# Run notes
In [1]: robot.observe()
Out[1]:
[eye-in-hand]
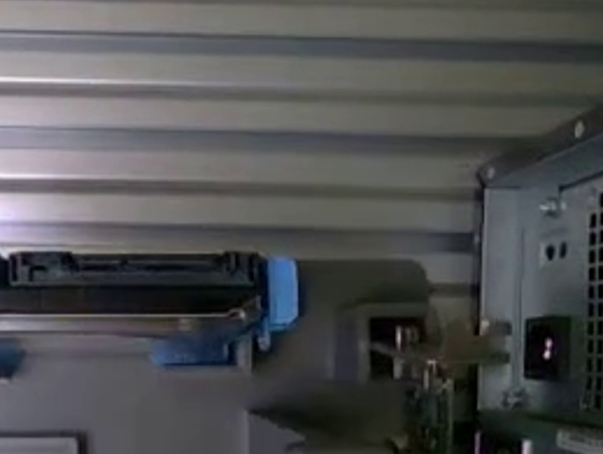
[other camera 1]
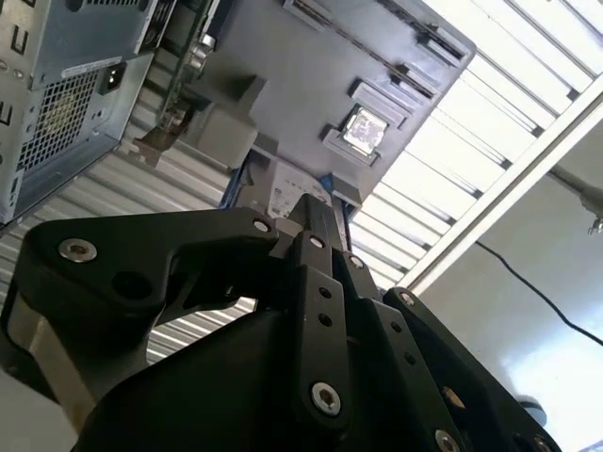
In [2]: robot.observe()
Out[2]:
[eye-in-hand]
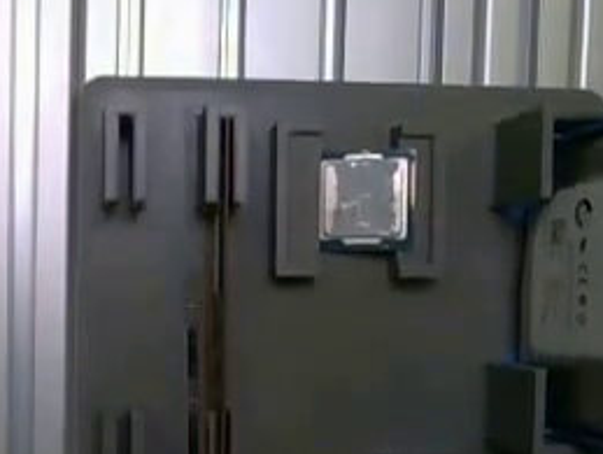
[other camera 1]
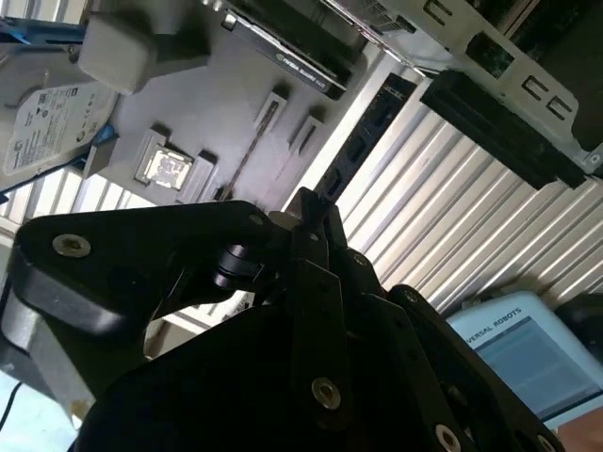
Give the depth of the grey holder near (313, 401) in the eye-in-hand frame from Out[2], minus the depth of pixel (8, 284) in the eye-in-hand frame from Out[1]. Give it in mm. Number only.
139
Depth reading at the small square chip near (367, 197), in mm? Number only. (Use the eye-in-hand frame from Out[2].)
357
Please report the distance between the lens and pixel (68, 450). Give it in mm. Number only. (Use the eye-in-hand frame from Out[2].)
337
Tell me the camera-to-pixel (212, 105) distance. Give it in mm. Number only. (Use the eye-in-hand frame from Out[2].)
353
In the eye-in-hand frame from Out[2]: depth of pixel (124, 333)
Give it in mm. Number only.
338
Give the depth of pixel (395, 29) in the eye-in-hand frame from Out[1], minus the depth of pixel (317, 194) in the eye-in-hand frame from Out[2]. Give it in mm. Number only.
53
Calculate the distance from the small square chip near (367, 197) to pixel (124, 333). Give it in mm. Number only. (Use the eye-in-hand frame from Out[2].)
103
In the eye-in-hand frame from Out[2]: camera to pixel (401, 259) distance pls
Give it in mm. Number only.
358
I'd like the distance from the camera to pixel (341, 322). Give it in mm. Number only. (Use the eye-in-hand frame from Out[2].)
359
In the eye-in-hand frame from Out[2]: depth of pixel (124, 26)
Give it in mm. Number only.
356
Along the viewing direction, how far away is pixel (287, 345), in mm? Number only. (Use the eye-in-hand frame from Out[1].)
372
